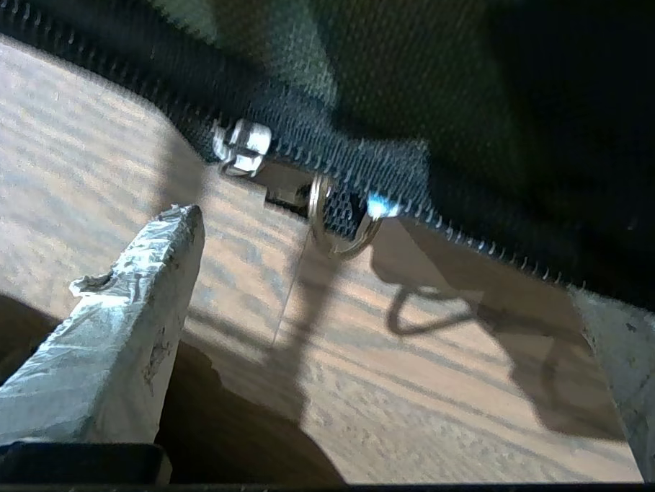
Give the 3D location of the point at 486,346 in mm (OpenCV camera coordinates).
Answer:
(86, 54, 245)

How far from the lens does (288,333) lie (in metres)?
0.280

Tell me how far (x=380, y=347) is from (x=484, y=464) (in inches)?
4.19

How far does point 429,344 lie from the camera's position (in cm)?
25.5

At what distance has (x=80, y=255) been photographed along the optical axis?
0.300m

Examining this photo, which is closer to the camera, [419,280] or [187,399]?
[419,280]

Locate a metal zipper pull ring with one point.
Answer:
(339, 226)

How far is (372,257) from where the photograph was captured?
24.1cm

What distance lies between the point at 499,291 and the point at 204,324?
18.2 centimetres

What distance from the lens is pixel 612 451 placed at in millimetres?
253

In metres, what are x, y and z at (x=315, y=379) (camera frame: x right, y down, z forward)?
(-0.008, 0.085, 0.291)

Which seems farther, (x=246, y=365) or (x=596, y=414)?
(x=246, y=365)

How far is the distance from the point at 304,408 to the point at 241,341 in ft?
0.208

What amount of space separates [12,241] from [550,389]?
1.152ft

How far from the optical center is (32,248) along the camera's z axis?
31.0 cm

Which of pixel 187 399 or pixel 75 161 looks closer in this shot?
pixel 75 161

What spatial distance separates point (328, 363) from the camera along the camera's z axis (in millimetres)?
283

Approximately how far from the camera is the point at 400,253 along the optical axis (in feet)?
0.771
